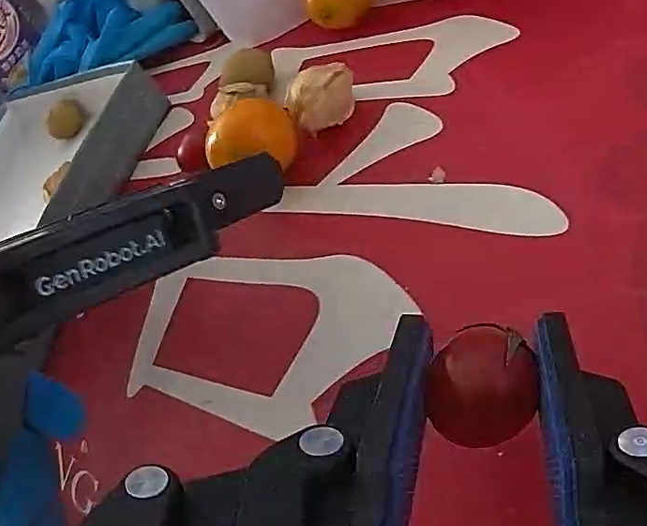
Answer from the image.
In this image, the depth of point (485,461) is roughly 13.6 centimetres.
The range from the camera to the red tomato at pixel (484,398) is 10.1 centimetres.
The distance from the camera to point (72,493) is 21.4 centimetres.
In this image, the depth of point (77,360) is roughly 24.9 centimetres.
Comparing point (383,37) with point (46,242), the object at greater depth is point (383,37).
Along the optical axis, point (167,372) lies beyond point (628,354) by 8.5 centimetres.
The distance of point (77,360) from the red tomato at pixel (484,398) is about 20.8 centimetres.
